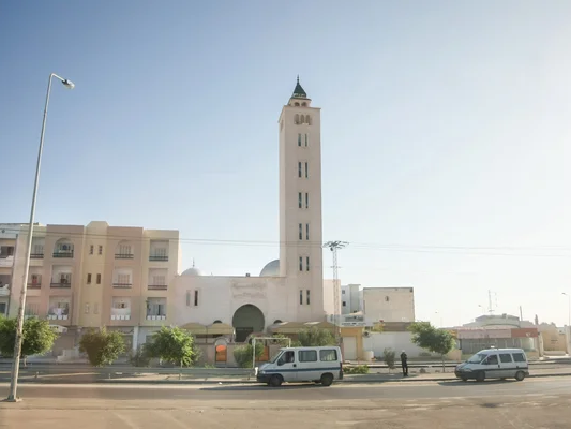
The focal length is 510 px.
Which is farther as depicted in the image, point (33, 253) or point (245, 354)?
point (33, 253)

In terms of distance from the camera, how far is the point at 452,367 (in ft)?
118

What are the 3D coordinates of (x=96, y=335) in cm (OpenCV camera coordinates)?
(-1132, 723, 3082)

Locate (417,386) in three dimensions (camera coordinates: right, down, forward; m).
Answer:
(6.01, 7.84, 23.43)

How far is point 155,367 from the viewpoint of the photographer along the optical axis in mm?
31446

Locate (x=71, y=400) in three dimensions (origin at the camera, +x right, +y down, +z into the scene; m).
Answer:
(-7.25, 6.29, 17.37)

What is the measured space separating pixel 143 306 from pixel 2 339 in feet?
62.4

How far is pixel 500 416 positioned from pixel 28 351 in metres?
26.0

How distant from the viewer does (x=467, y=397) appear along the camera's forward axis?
18.9 meters

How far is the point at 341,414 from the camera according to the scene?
14814 millimetres

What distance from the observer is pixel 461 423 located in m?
13.5

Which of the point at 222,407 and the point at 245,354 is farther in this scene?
the point at 245,354

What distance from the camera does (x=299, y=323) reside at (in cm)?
4900

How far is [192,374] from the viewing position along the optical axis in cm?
2884

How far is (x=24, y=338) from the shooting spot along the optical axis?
94.9 feet

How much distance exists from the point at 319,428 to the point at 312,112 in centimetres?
5107

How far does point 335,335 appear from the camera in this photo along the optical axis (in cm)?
4604

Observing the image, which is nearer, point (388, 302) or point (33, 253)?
point (33, 253)

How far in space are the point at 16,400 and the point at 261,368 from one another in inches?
415

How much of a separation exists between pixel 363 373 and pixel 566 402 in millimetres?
13229

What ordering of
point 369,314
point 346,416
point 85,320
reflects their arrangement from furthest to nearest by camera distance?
point 369,314, point 85,320, point 346,416

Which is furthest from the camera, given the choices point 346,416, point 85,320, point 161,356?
point 85,320

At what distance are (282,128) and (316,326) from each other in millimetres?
25864
